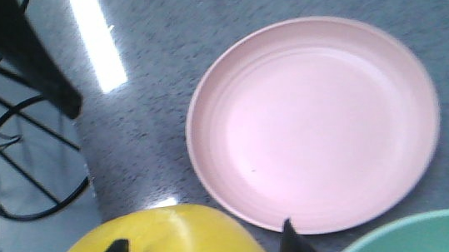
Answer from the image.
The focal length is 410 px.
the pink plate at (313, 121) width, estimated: 19.4cm.
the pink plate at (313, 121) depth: 35.7cm.
